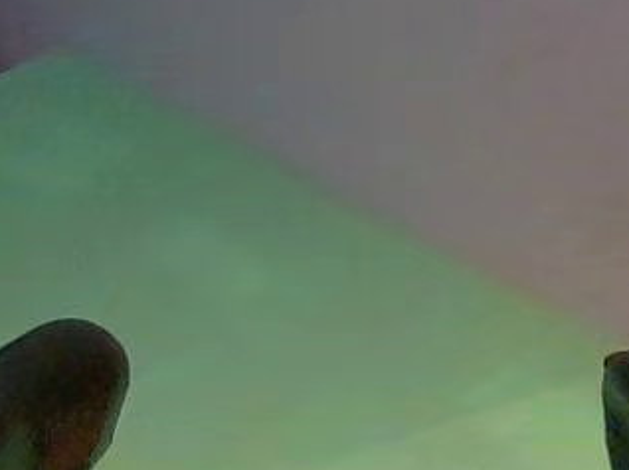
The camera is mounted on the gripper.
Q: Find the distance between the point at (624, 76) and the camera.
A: 29.4 cm.
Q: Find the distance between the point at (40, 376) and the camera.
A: 8.3 cm.
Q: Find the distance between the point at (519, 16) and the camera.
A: 31.4 cm.
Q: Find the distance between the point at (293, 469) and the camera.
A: 33.7 cm.
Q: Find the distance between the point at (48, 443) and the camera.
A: 8.1 cm.
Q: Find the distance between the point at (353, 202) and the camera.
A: 46.6 cm.
